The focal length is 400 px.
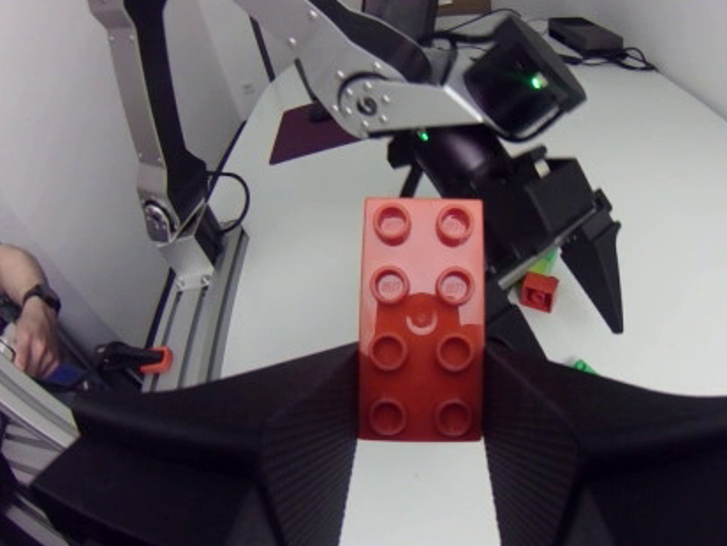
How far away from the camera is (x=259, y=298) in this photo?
47.4 cm

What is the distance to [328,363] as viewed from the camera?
0.265 ft

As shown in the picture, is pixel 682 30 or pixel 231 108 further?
pixel 231 108

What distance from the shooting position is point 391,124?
0.766ft

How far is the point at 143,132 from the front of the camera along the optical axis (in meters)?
0.359

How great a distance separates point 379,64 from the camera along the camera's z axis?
213 millimetres

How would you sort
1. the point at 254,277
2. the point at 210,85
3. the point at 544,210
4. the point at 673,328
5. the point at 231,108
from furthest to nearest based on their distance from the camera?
the point at 231,108 > the point at 210,85 > the point at 254,277 > the point at 673,328 > the point at 544,210

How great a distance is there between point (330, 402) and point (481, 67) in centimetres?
20.7

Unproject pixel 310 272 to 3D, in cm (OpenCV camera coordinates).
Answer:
(-6.4, -0.1, 48.2)

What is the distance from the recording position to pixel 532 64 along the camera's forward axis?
183mm

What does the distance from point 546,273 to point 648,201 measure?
201 millimetres

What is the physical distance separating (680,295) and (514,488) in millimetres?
390

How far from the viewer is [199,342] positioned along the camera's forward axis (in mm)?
397

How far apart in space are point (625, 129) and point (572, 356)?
45.0 cm

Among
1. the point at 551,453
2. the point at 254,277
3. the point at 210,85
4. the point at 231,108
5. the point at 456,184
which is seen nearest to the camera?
the point at 551,453

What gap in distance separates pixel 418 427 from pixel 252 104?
3.104 metres

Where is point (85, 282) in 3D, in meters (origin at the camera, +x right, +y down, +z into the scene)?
(-1.028, 0.054, 1.210)

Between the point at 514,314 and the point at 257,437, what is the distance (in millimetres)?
211

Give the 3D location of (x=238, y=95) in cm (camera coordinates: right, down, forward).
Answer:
(-98.0, -129.1, 270.2)

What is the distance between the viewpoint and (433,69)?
22.0 cm

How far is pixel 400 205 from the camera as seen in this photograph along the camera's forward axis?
0.101m

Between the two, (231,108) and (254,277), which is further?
(231,108)
